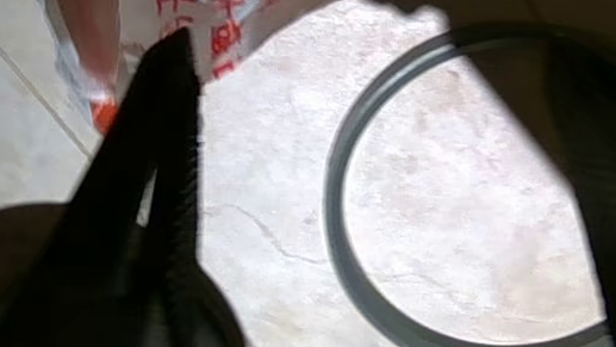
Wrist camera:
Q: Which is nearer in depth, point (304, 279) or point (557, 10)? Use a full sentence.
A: Between point (304, 279) and point (557, 10), the one that comes first in depth is point (557, 10).
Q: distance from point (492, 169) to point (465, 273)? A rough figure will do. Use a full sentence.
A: In the real scene, point (492, 169) and point (465, 273) are separated by 81 mm, point to point.
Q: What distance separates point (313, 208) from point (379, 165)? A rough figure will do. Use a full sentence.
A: The 3D distance between point (313, 208) and point (379, 165) comes to 56 mm.
